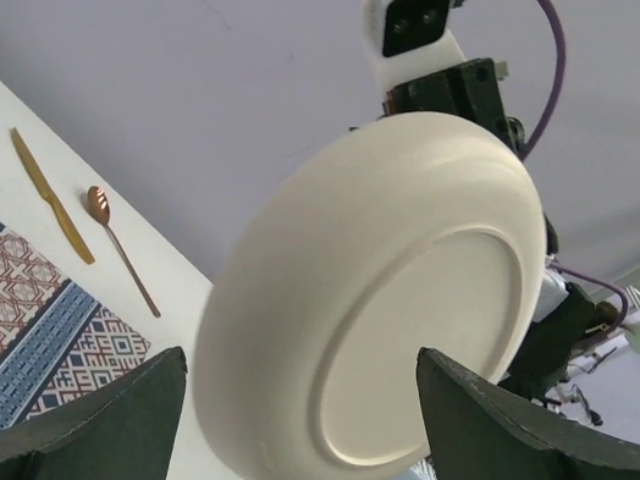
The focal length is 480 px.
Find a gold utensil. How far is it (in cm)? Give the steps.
Location: (45, 189)
Edges: (11, 133), (89, 263)
Apparent size = √((89 - 11)² + (263 - 133)²) = 152 px
True size ≈ 20.5 cm
Depth = focal length × true size / apparent size = 480 × 20.5 / 152 = 64.7 cm
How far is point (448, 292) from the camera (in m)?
0.21
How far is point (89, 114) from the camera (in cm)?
74.1
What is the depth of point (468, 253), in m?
0.20
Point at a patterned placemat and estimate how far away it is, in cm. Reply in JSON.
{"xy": [12, 342], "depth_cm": 45.5}
